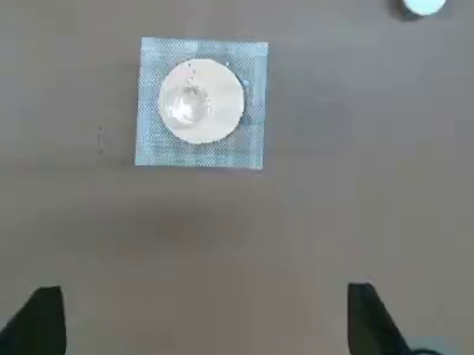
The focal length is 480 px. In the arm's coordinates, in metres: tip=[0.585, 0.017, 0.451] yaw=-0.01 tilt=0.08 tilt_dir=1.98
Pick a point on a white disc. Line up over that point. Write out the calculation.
White disc: at (199, 102)
Going straight down, the gripper lands at: (240, 161)
Error right in the picture ≈ -0.039 m
Error up in the picture ≈ 0.059 m
Picture right, in the arm's axes = (cos(yaw), sin(yaw)) = (cos(-0.01), sin(-0.01)) = (1.000, -0.010)
Picture up, in the arm's axes = (-sin(yaw), cos(yaw)) = (0.010, 1.000)
Move = error right * picture right + error up * picture up = -0.039 * (1.000, -0.010) + 0.059 * (0.010, 1.000) = (-0.038, 0.059) m
New position = tip + move = (0.585, 0.017) + (-0.038, 0.059) = (0.547, 0.076) m
Distance to move = sqrt((-0.038)^2 + 0.059^2) = 0.070 m
Already lined up (within 0.02 m)? 0.070 >= 0.02, so no
